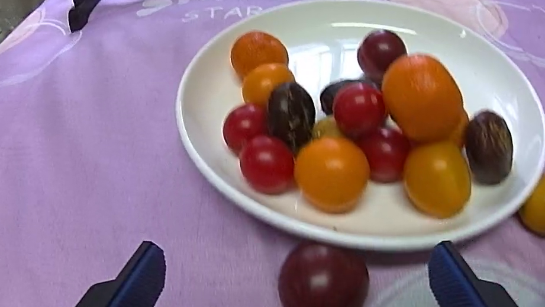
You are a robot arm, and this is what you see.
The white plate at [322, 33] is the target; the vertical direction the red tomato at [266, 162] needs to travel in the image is up.
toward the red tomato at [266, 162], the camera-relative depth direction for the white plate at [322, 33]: closer
